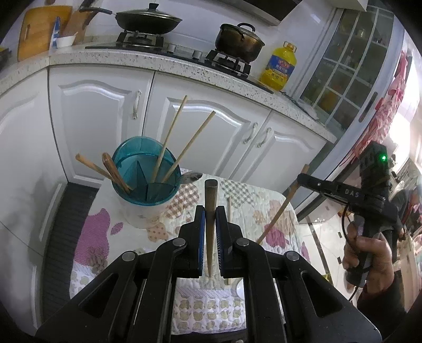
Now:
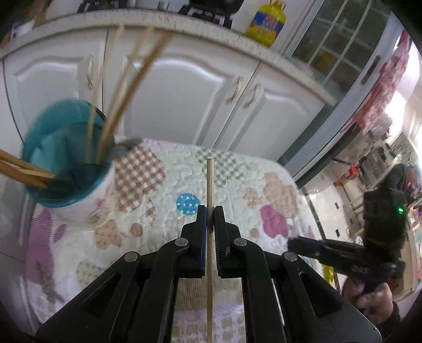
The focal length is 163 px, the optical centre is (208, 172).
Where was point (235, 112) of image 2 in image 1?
[249, 150]
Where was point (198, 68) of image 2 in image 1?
[223, 114]
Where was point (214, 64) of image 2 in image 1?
[235, 112]
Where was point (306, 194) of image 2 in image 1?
[310, 224]
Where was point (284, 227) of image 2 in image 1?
[282, 240]
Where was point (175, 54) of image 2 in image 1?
[206, 102]
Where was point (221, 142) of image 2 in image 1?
[236, 175]
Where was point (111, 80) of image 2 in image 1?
[153, 115]
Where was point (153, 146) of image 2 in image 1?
hidden
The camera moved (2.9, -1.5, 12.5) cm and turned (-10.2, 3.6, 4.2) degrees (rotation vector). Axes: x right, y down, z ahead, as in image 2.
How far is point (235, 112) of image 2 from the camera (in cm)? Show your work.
In image 1: (249, 150)
Lens distortion: small
With the camera's turn undone = (249, 150) rotated by (10.2, -3.6, -4.2) degrees = (237, 117)
Parallax in y = 117 − 112 = 5 px, too small to triangulate
Estimated depth ≈ 55.1 cm
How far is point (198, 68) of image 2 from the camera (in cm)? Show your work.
In image 1: (223, 114)
Lens distortion: too large to triangulate
Estimated depth ≈ 38.8 cm
